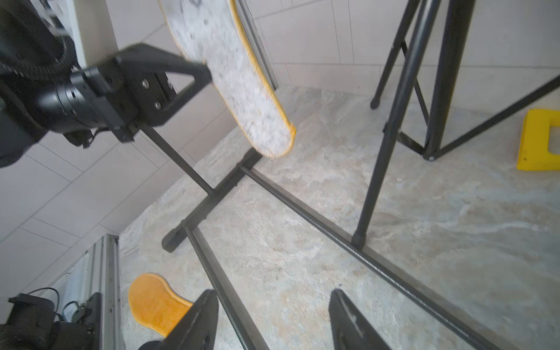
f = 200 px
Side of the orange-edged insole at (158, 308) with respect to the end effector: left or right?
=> It's left for the orange-edged insole at (158, 308).
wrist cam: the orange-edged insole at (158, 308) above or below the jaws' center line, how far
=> 280mm down.
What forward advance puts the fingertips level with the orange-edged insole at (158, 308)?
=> Still 177mm.
